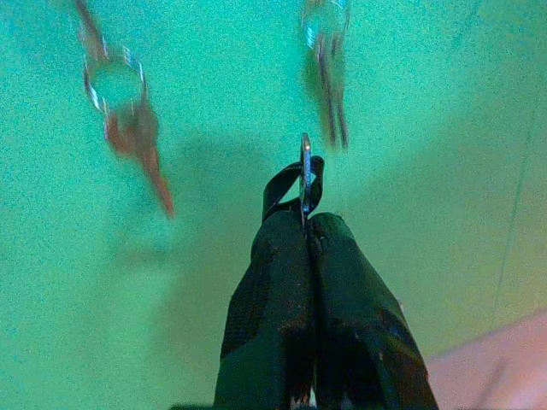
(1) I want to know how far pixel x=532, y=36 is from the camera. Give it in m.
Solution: I'd say 0.181 m.
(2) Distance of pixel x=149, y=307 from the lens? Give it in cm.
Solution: Somewhere near 19.2 cm.
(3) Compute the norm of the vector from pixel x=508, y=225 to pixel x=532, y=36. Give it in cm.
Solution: Around 12.9 cm, point to point.
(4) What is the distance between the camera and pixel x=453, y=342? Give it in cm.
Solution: Its depth is about 31.1 cm.
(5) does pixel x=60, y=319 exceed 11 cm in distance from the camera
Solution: Yes.
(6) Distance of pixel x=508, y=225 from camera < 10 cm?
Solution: No.
